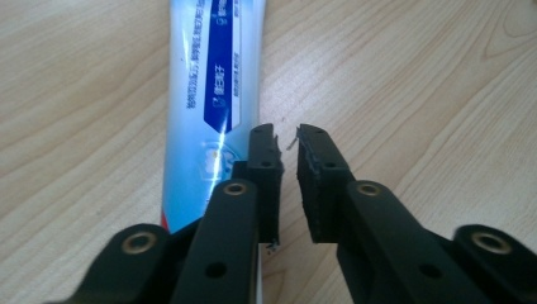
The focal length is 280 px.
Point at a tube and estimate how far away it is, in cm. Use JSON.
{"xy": [203, 95], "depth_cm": 11.4}
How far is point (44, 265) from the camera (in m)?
0.113
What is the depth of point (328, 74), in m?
0.155
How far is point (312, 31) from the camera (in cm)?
16.4
